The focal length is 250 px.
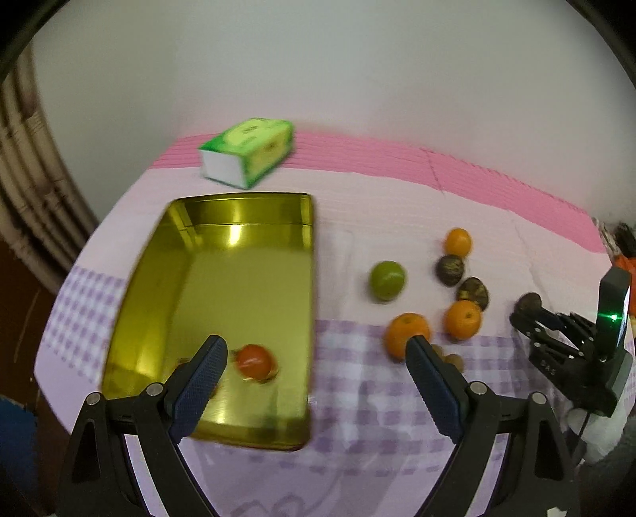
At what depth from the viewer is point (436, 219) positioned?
0.311 m

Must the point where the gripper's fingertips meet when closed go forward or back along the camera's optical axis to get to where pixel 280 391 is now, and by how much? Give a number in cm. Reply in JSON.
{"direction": "forward", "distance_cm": 5.5}

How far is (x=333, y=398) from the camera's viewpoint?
183 mm

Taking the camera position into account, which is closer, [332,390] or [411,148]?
[332,390]

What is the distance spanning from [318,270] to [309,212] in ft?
0.205

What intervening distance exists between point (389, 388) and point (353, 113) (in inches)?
18.35

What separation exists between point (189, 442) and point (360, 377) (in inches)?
6.40

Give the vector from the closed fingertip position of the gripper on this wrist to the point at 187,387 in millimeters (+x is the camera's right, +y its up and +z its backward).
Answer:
(-44, -5, 61)

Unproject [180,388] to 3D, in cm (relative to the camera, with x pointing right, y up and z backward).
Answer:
(-4.6, -4.0, -6.7)

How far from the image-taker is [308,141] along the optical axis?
0.430 meters

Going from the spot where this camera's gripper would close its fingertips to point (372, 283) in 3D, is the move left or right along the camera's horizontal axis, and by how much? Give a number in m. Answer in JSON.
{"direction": "right", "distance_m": 0.053}

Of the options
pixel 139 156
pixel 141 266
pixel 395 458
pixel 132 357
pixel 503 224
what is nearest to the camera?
pixel 395 458

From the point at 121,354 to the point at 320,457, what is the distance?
19.3 centimetres

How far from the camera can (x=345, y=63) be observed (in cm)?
32.4

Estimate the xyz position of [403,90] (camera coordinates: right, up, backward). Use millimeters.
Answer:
(163, 336, -348)

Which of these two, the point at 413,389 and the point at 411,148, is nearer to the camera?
the point at 413,389

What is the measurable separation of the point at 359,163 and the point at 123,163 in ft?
2.338

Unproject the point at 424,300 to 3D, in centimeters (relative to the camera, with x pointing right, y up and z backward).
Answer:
(11.2, -3.1, -23.8)

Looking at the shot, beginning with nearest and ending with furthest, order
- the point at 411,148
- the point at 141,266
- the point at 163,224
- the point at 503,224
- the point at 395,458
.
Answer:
the point at 395,458 → the point at 141,266 → the point at 163,224 → the point at 503,224 → the point at 411,148

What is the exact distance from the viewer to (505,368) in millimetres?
190

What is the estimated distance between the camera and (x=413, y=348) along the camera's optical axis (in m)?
0.098

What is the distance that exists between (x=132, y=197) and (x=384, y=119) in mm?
501

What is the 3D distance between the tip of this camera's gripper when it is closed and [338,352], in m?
0.086

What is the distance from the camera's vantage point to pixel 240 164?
0.994 feet

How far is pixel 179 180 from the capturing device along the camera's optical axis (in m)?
0.360

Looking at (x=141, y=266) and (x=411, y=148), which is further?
(x=411, y=148)

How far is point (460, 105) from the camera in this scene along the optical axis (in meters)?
0.338
